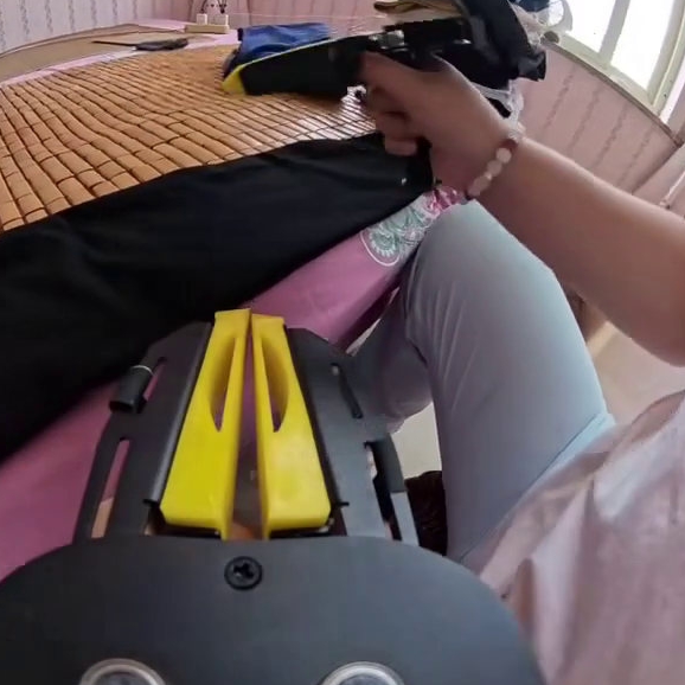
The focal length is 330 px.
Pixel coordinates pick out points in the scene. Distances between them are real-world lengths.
Q: Distance from point (198, 50) to point (428, 243)?
A: around 44.1 inches
Q: If I'm looking through this camera, how far away is point (473, 481)?
A: around 15.3 inches
Q: Give me the depth of point (198, 50).
A: around 32.2 inches
